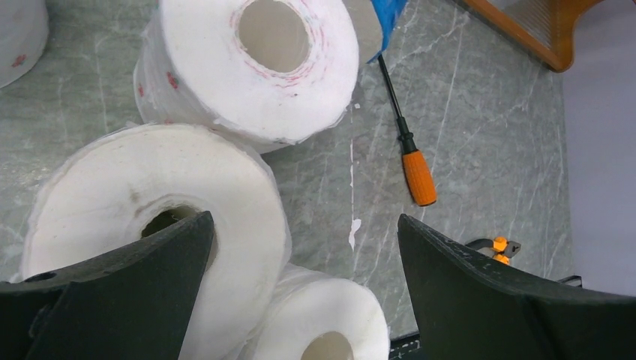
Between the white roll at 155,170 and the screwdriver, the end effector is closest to the white roll.
